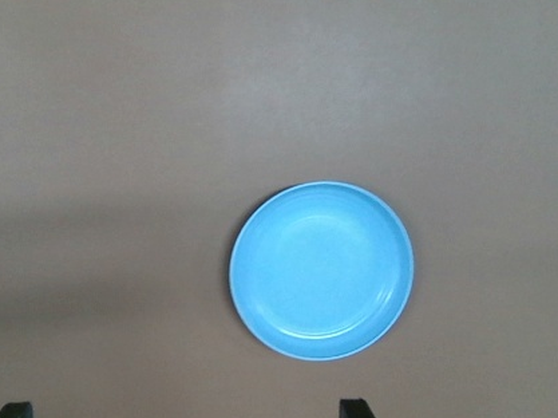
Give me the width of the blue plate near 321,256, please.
Around 19.6 centimeters.
